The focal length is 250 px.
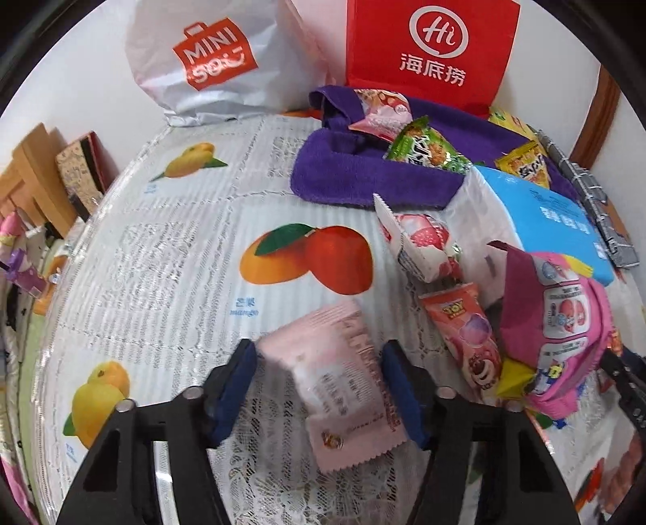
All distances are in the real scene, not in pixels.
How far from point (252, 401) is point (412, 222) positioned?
12.5 centimetres

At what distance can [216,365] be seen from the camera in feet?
0.38

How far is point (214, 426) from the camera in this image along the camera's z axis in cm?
6.4

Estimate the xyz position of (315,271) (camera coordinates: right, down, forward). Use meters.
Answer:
(-0.002, -0.006, 0.149)

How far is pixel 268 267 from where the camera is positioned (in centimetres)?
14.9

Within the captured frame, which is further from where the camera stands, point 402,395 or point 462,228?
point 462,228

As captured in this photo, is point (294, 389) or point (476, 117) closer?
point (294, 389)

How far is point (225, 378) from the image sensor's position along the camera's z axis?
8.3 cm

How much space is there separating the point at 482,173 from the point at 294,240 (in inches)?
5.24

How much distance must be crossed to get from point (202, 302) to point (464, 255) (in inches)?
6.82

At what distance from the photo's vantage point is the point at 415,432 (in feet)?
0.22

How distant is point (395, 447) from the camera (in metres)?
0.10

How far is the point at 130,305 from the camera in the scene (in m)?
0.13

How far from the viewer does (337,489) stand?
0.08 m

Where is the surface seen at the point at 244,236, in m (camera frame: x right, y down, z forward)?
(-0.050, -0.030, 0.161)

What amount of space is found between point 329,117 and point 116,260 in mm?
232

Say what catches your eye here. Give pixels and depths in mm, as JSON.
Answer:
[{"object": "pale pink snack packet", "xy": [343, 379], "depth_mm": 101}]

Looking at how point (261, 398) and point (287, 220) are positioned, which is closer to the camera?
point (261, 398)
